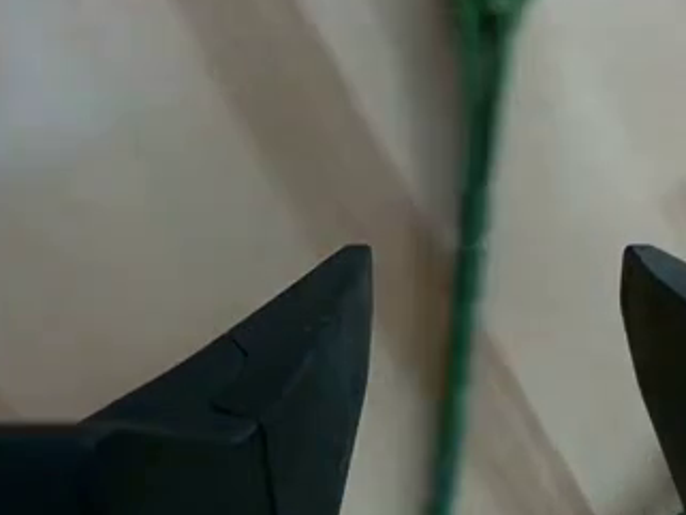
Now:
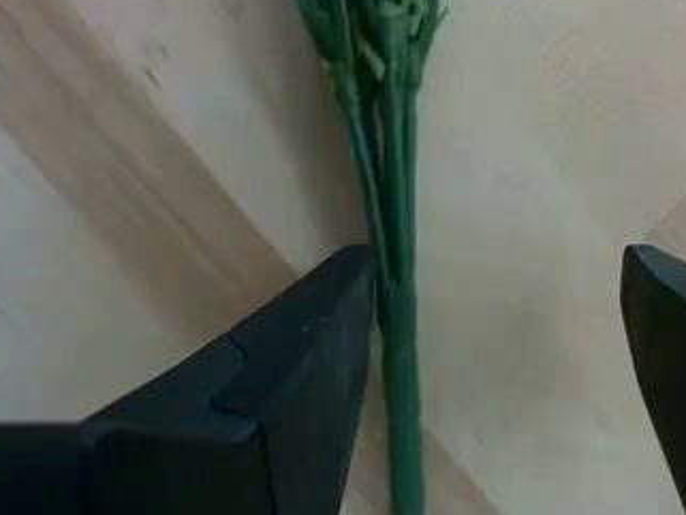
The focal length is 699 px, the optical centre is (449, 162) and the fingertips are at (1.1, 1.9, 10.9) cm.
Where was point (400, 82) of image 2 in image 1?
[510, 19]
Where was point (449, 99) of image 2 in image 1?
[544, 48]
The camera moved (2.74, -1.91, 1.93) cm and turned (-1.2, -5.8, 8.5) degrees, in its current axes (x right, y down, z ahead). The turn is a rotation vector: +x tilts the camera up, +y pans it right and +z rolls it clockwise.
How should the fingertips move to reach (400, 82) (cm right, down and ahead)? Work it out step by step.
Match in image 1: (510, 19)
Lens distortion: small
Corrected for the turn = (510, 19) rotated by (1.2, 5.8, -8.5) degrees = (559, -11)
Shift in x = 559 - 400 = 159 px
Pixels from centre = 559 - 449 = 110 px
Depth = (focal length * move right - pixels from centre * move ahead) / shift = (699 * 2.74 - 110 * 1.93) / 159 = (1915.26 - 212.3) / 159 = 1702.96 / 159 = 10.7 cm
Right of the camera = (x - centre x) * depth / focal length = (400 - 449) * 10.7 / 699 = -0.8 cm
Down from the camera = (y - centre y) * depth / focal length = (82 - 162) * 10.7 / 699 = -1.2 cm
From the fingertips = (right, down, depth) - fingertips = (-0.8, -1.2, 10.7) - (1.1, 1.9, 10.9) = (-1.9, -3.1, -0.2) cm
If I closed now, would that point be between the fingertips? no
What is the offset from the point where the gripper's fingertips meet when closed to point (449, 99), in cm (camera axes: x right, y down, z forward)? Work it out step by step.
Match in image 1: (544, 48)
Lens distortion: small
Corrected for the turn = (544, 48) rotated by (1.2, 5.8, -8.5) degrees = (598, 12)
Shift in x = 598 - 449 = 149 px
Pixels from centre = 598 - 449 = 149 px
Depth = (focal length * move right - pixels from centre * move ahead) / shift = (699 * 2.74 - 149 * 1.93) / 149 = (1915.26 - 287.57) / 149 = 1627.69 / 149 = 10.9 cm
Right of the camera = (x - centre x) * depth / focal length = (449 - 449) * 10.9 / 699 = 0.0 cm
Down from the camera = (y - centre y) * depth / focal length = (99 - 162) * 10.9 / 699 = -1.0 cm
From the fingertips = (right, down, depth) - fingertips = (0.0, -1.0, 10.9) - (1.1, 1.9, 10.9) = (-1.1, -2.9, 0.0) cm
If I closed now, would that point be between the fingertips? no
